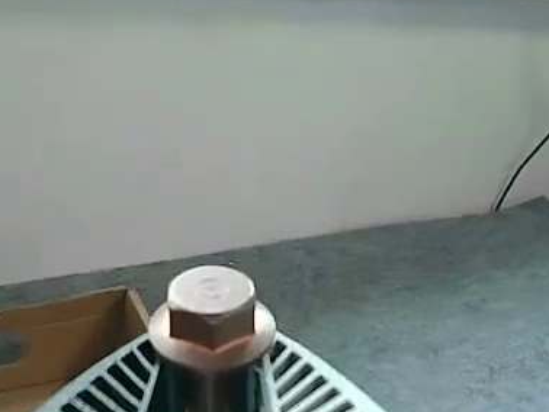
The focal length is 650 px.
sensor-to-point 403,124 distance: 59.8 cm
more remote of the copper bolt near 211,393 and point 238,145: point 238,145
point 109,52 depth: 42.3 cm
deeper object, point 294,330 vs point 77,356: point 294,330
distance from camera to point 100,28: 41.1 cm
